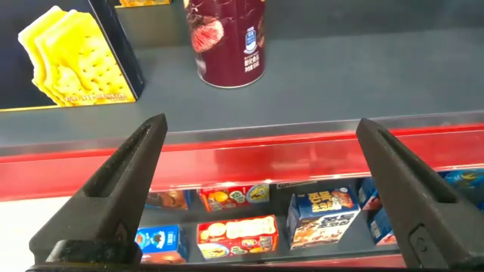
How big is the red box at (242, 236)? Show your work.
Physical span ≈ 14.9 cm
Opposite edges: (197, 242), (277, 232)
Span in the image = √((277 − 197)² + (242 − 232)²) = 81 px
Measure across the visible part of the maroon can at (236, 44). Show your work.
Physical span ≈ 6.2 cm
Opposite edges: (192, 44), (264, 44)
Span in the image = 264 − 192 = 72 px
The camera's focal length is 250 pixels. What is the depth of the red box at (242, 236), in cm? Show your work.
Distance = focal length × physical span ÷ span in the image = 250 × 14.9 ÷ 81 = 46.0 cm
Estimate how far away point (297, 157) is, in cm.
20.9
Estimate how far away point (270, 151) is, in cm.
20.5
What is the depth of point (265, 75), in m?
0.240
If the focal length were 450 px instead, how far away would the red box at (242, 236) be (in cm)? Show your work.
Distance = focal length × physical span ÷ span in the image = 450 × 14.9 ÷ 81 = 82.8 cm
